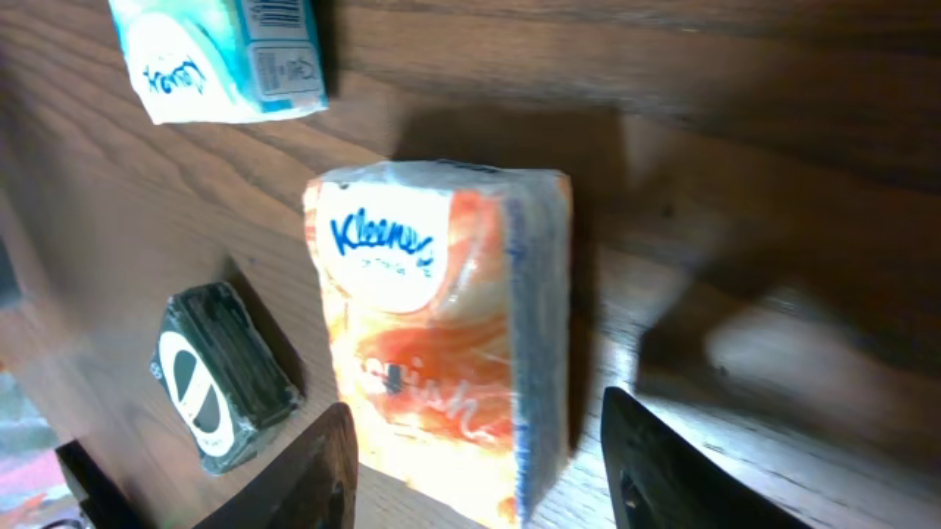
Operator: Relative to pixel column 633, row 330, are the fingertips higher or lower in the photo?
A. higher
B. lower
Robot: B. lower
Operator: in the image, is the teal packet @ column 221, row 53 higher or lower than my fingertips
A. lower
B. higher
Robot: B. higher
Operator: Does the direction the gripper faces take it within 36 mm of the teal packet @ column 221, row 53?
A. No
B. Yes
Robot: A. No
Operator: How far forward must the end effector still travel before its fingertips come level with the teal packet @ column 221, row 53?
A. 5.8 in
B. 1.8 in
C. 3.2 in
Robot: B. 1.8 in
